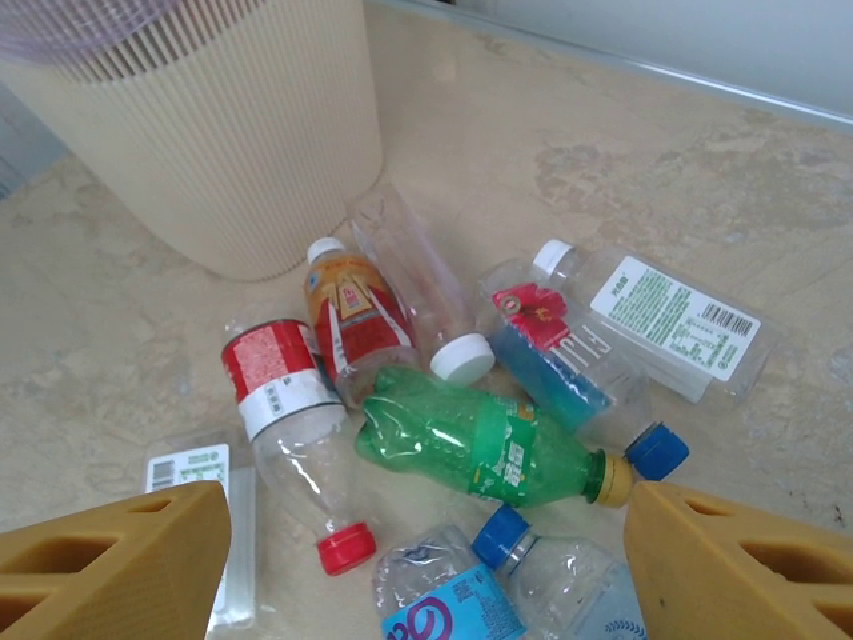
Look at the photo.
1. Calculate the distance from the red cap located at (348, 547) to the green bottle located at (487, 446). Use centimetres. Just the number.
9.5
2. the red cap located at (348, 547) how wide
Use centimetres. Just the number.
2.0
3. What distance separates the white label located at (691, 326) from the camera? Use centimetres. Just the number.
33.1
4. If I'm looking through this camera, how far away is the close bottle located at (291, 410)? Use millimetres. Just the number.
309
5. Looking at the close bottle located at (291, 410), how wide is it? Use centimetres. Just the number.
6.0
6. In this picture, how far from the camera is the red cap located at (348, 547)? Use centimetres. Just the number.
29.0
